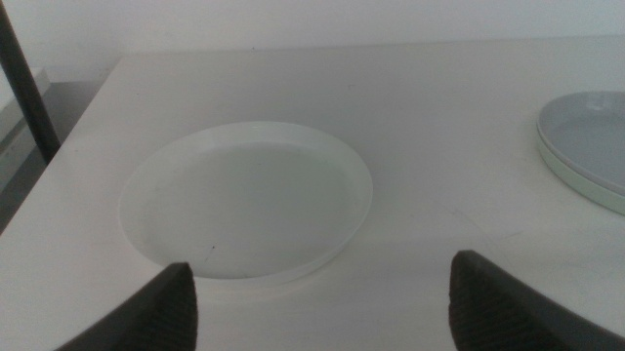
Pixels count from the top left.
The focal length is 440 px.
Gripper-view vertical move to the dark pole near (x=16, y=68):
up
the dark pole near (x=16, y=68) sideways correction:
0.246 m left
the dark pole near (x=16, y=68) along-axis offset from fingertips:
0.269 m
